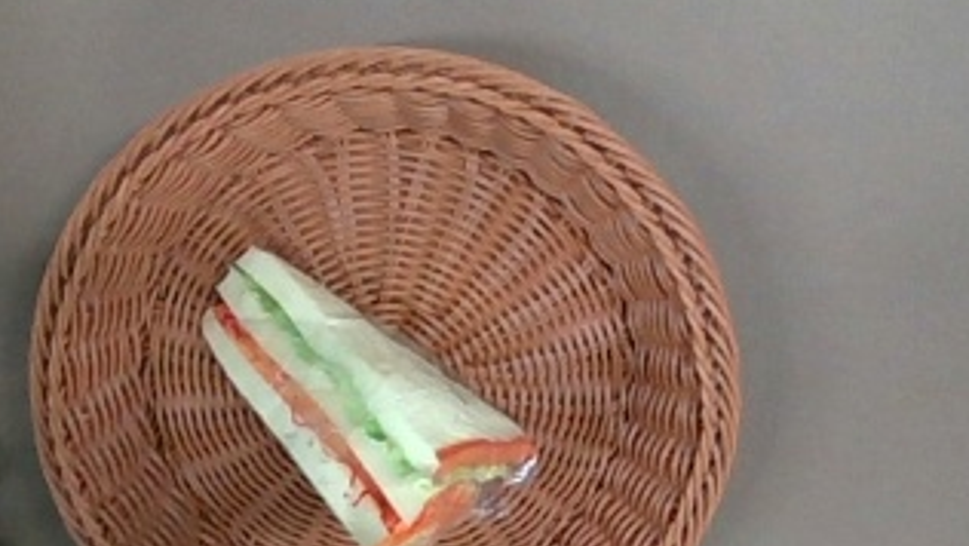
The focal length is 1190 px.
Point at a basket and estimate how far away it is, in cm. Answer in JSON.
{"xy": [593, 231], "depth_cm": 49.8}
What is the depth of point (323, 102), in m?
0.466
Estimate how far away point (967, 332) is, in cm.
51.4
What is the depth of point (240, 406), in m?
0.535
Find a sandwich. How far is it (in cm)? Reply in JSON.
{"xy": [366, 406], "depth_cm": 44.6}
